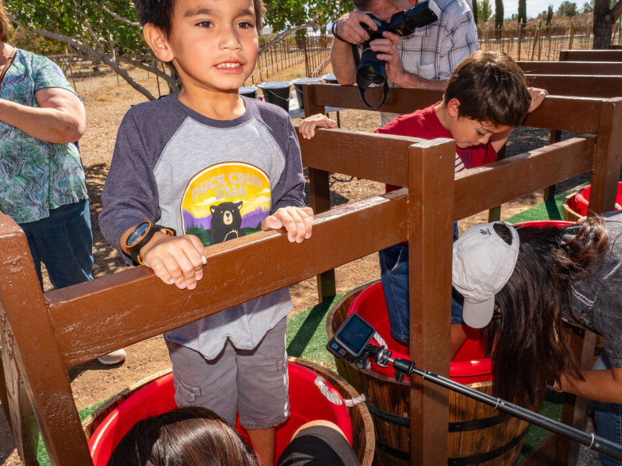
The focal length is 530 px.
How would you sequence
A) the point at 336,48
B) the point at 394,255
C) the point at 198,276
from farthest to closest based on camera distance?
the point at 336,48, the point at 394,255, the point at 198,276

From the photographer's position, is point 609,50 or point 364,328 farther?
point 609,50

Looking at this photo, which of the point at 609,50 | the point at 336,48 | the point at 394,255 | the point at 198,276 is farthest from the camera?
the point at 609,50

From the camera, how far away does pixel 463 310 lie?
1568mm

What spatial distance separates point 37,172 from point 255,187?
147 cm

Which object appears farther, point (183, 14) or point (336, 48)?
point (336, 48)

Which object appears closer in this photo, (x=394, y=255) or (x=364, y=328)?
(x=364, y=328)

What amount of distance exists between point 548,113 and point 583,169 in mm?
372

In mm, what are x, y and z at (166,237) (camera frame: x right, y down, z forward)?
(-280, 9, 1048)

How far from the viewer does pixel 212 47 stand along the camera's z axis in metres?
1.37

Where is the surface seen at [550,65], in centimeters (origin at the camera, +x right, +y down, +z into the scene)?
(180, -126, 389)

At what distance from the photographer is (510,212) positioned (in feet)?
18.3

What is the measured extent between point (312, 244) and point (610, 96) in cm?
249

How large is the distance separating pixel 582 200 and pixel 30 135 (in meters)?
3.27

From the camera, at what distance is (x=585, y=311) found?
152 cm

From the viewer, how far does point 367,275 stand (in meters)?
4.41

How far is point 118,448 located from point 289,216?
57cm

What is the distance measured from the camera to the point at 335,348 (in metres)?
1.40

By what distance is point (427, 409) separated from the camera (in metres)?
1.50

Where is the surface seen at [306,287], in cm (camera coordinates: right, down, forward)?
(-4, 45, 435)

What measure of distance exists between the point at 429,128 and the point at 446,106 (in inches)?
5.0

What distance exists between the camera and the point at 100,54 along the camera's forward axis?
20.2 feet

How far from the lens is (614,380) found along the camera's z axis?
152cm
